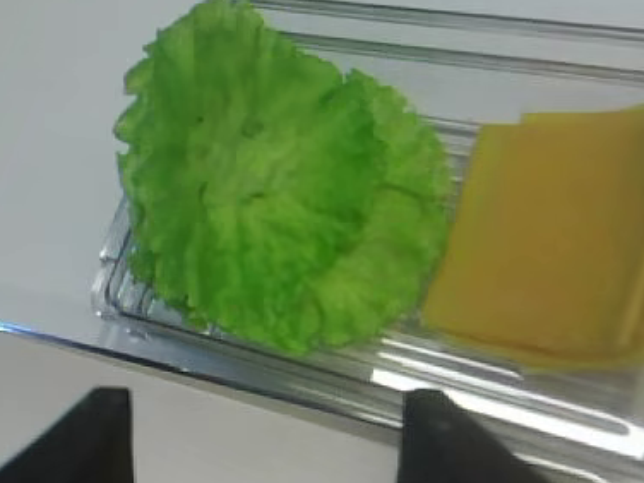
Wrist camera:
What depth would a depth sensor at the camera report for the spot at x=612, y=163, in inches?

approximately 11.2 inches

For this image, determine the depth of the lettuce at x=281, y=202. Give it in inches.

approximately 12.4 inches

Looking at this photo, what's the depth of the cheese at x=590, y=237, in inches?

approximately 10.8 inches

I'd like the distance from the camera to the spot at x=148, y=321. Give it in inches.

approximately 13.7 inches

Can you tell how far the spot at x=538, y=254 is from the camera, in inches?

approximately 11.2 inches

